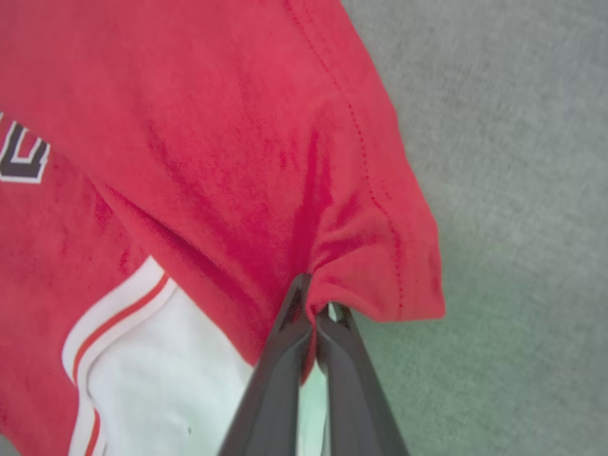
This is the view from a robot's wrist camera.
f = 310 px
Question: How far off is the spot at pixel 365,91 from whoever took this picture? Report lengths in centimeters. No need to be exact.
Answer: I'd say 11 centimeters.

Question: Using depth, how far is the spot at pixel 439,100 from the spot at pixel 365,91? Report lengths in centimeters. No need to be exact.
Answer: Estimated: 3 centimeters.

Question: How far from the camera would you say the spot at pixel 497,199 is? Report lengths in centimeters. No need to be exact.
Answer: 11 centimeters.

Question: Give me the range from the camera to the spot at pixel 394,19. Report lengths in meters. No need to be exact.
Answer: 0.12 meters, roughly.

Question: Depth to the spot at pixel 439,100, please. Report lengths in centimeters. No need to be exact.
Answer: I'd say 11 centimeters.

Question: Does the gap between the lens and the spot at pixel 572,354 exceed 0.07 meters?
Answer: yep

